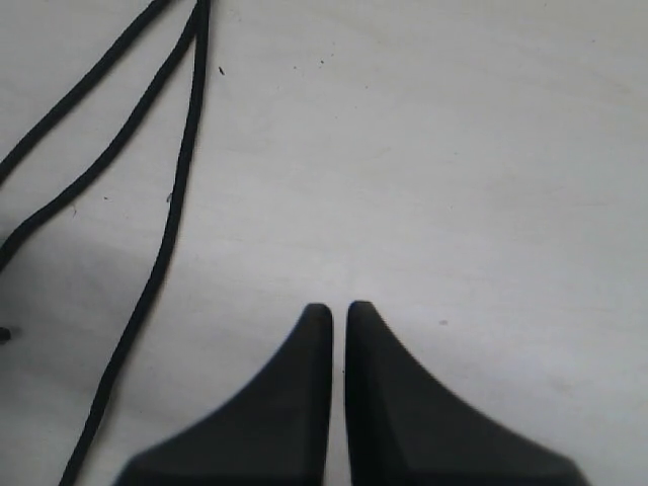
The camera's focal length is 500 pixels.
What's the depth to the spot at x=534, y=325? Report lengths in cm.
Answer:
About 24.9 centimetres
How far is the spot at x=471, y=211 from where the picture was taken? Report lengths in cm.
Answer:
About 26.3 centimetres
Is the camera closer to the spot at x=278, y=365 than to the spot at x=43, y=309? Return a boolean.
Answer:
True
